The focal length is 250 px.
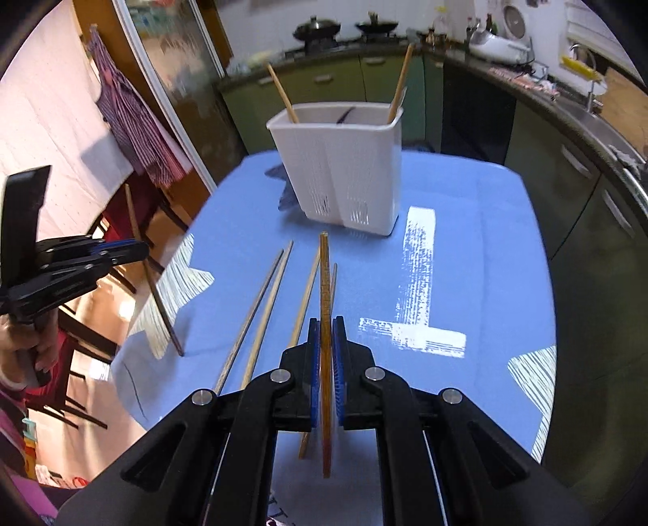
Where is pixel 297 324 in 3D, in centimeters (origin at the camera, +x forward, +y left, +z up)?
(27.7, 2.9, -6.5)

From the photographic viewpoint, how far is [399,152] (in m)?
0.24

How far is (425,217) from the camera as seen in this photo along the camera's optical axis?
328mm

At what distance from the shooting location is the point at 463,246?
28.9 centimetres

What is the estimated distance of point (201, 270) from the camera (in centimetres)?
36.5

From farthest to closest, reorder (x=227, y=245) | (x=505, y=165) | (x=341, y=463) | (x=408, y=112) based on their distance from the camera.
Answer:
(x=408, y=112) > (x=505, y=165) > (x=227, y=245) > (x=341, y=463)

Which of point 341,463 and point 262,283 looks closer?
point 341,463

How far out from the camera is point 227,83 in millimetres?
1160

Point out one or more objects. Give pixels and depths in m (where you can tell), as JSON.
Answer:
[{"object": "orange-brown chopstick", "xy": [325, 283], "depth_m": 0.146}, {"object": "blue tablecloth", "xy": [486, 263], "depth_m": 0.267}, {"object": "white utensil holder", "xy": [344, 162], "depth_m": 0.246}, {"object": "dark chair", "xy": [134, 211]}]

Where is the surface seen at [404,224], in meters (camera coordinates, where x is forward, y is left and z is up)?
(0.329, -0.114, 0.059)

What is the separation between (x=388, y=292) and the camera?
0.28 m

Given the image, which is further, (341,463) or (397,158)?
(397,158)

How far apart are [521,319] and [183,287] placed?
473 mm

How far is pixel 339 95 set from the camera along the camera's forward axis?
1.29 metres

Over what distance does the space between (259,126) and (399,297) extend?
5.338ft

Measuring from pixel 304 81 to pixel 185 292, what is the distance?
4.754ft

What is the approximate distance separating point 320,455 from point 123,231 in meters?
1.36

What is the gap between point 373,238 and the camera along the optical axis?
32.7 cm
